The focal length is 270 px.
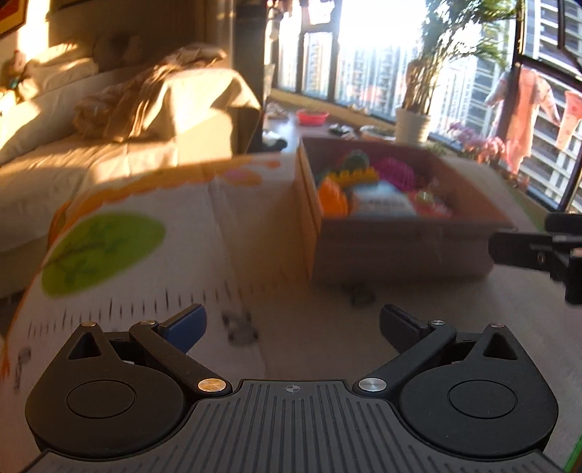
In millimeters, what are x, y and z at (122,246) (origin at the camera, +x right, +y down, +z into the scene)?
(-178, 7, 249)

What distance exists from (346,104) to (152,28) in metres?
2.30

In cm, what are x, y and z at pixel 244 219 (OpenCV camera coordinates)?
(-5.1, -2.3, 29.9)

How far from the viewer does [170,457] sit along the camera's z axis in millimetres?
34

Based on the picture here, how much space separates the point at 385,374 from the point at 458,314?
188 mm

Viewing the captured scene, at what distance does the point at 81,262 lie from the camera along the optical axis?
22.3 cm

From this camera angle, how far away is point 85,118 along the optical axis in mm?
780

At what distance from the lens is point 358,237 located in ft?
0.65

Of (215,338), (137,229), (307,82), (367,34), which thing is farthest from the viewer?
(307,82)

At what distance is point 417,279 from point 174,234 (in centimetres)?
24.8

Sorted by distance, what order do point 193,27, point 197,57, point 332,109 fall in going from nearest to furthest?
point 197,57, point 193,27, point 332,109

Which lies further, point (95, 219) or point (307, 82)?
point (307, 82)

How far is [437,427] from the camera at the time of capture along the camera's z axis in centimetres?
4.1

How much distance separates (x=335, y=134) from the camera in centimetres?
243.0

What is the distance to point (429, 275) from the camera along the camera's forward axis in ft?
0.75

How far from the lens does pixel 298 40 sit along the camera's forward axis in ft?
9.69

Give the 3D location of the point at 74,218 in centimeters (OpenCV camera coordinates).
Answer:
(-30.3, -2.9, 29.2)

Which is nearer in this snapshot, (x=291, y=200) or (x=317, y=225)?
(x=317, y=225)

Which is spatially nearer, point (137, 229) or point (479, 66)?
point (137, 229)

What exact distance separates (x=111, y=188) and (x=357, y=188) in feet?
1.16

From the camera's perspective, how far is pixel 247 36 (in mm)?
1100

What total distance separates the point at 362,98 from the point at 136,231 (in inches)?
118.56

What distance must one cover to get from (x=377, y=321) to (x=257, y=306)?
0.10 metres
